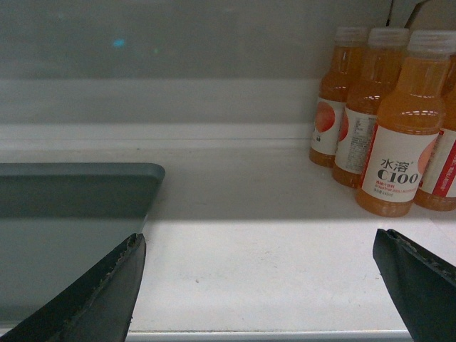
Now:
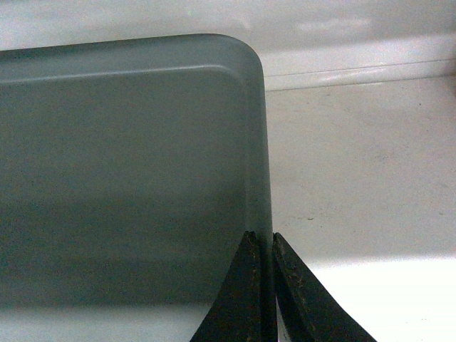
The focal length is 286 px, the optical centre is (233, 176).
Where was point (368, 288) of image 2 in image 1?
[229, 231]
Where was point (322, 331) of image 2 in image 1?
on the gripper
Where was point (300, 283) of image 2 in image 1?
on the gripper
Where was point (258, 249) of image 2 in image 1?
on the gripper
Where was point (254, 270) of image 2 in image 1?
on the gripper
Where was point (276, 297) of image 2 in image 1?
on the gripper
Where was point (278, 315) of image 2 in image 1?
on the gripper
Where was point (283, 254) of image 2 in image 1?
on the gripper
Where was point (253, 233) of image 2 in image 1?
on the gripper
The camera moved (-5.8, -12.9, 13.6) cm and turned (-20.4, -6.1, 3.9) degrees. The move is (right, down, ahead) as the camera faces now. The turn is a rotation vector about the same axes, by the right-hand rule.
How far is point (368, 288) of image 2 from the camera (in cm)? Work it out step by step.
In image 1: (229, 231)
Lens distortion: small
With the camera's turn undone = (229, 231) rotated by (20.4, 6.1, -3.9) degrees = (260, 127)
Shift in y = 127 - 288 = -161 px
Pixels from centre = 127 - 176 = -49 px
Depth = (focal length · move down - pixels from centre · move ahead) / shift = (286 · (-12.9) - (-49) · 13.6) / (-161) = (-3689.4 - (-666.4)) / (-161) = -3023 / (-161) = 18.8 cm
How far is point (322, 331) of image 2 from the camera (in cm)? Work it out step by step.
In image 1: it moves with the camera, so can't triangulate
Estimated depth ≈ 6.0 cm
